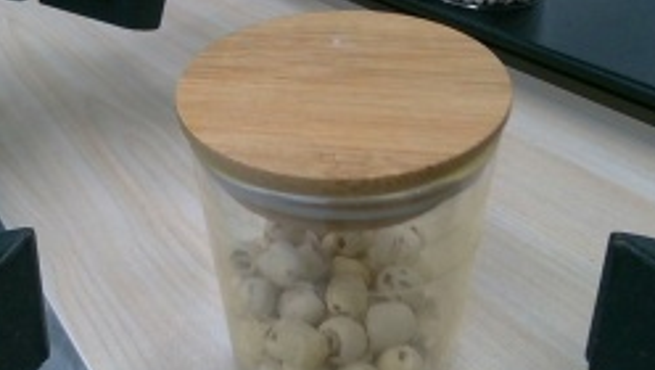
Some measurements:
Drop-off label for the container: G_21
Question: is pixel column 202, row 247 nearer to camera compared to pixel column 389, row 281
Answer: nope

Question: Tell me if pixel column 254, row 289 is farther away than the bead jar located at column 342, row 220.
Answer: yep

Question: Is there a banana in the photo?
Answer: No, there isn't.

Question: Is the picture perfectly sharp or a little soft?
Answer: A little soft and grainy.

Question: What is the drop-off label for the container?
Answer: The drop-off label is G_21.

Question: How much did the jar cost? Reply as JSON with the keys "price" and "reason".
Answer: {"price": null, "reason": "The photo doesn't show what the jar cost."}

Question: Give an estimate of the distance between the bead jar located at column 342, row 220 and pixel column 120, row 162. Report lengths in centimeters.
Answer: 16.9cm

